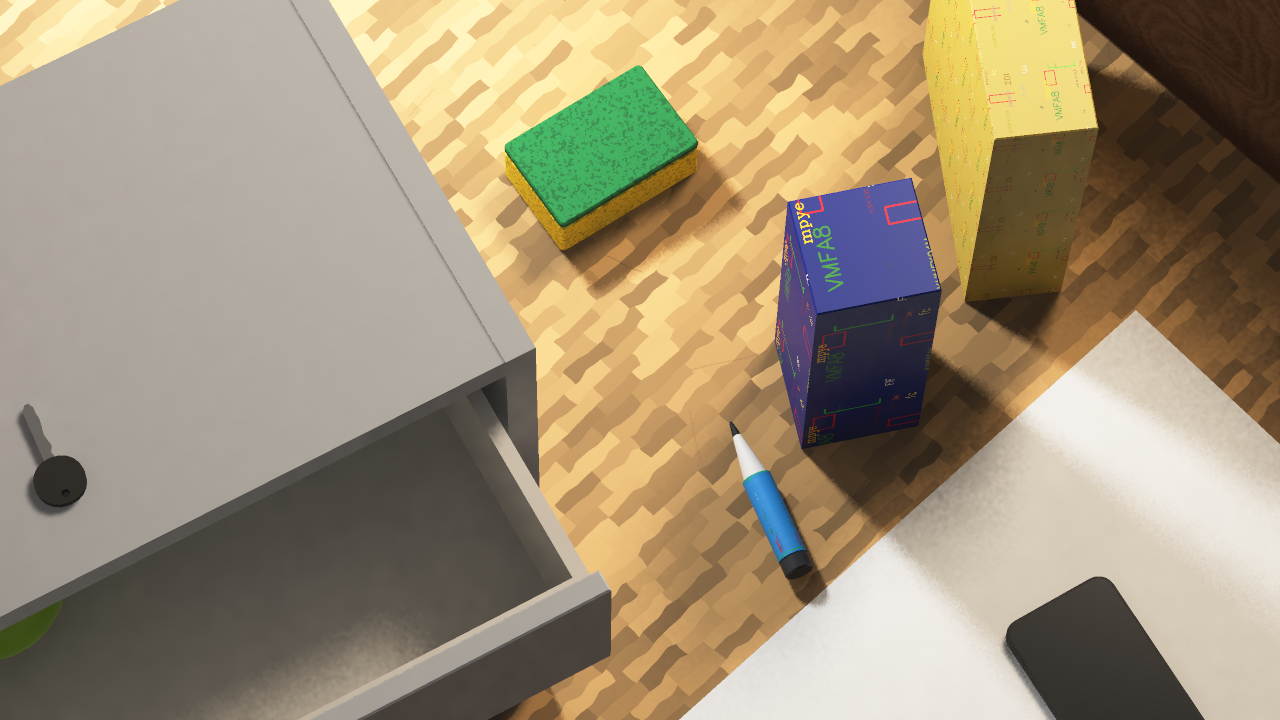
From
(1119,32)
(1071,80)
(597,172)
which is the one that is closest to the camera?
(1071,80)

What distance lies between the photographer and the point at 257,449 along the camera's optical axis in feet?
7.07

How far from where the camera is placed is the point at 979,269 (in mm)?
2656

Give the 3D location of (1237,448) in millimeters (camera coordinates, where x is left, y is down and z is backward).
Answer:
(-349, 52, -2660)

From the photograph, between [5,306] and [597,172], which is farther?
[597,172]

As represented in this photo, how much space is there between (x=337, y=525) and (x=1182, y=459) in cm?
61.5

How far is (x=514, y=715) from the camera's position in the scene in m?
2.59

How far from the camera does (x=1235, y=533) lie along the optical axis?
8.659ft

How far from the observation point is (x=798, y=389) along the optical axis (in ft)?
8.59

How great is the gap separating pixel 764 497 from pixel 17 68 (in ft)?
1.74

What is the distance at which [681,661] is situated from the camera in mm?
2607

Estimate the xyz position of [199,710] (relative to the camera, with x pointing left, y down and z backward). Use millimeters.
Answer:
(214, 171, -2217)

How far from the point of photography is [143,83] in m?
2.23

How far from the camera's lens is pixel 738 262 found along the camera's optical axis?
106.55 inches

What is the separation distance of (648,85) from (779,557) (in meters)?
0.30

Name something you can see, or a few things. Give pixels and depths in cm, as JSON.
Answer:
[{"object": "marker", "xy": [771, 511], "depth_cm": 262.5}]

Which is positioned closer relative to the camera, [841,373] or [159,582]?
[159,582]

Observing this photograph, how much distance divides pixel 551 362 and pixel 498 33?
8.65 inches
